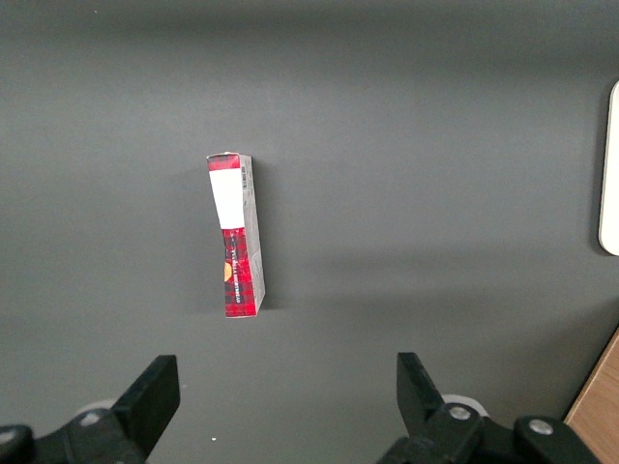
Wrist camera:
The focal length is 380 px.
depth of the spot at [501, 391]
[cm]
Approx. 59.1 cm
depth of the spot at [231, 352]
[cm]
Approx. 57.2 cm
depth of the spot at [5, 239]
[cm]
Approx. 49.9 cm
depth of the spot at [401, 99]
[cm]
Approx. 49.9 cm
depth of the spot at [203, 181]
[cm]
Approx. 53.0 cm
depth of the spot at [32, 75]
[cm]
Approx. 49.2 cm
